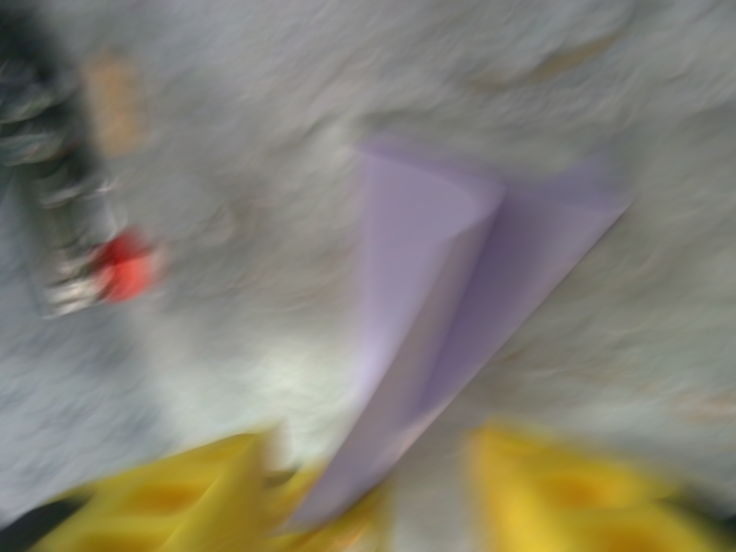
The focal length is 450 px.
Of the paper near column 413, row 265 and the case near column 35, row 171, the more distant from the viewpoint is the case.
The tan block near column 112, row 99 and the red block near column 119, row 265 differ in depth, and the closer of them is the tan block.
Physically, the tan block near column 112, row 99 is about sixty-four millimetres in length.
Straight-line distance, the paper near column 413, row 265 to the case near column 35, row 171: four hundred fifty-four millimetres.
